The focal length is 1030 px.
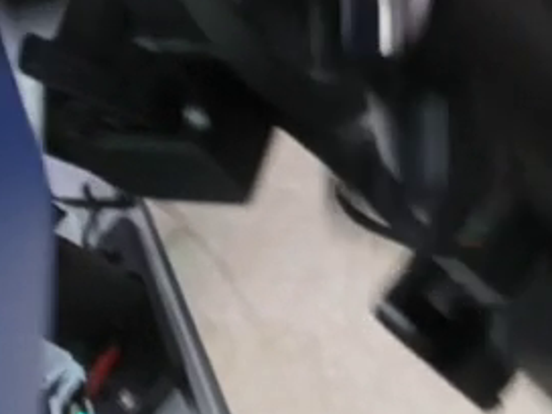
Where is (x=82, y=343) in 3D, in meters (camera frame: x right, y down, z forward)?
(-0.119, 0.084, 0.628)

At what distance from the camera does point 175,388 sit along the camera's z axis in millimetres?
575

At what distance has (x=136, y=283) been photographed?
2.129ft

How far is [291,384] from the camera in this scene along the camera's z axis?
495 mm

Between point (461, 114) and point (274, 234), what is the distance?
1.385ft

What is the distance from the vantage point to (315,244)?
542 mm

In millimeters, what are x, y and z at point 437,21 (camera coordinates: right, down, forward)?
(25, -30, 162)

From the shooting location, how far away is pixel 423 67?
161 millimetres

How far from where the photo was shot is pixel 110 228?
75.6 cm

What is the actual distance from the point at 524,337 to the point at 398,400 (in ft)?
0.743

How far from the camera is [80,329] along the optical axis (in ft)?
2.038

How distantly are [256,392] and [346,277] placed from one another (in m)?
0.074

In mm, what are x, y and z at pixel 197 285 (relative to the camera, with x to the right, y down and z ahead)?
(-47, 47, 619)

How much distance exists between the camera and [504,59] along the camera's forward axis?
0.160 metres

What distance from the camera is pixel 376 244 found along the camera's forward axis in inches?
19.65
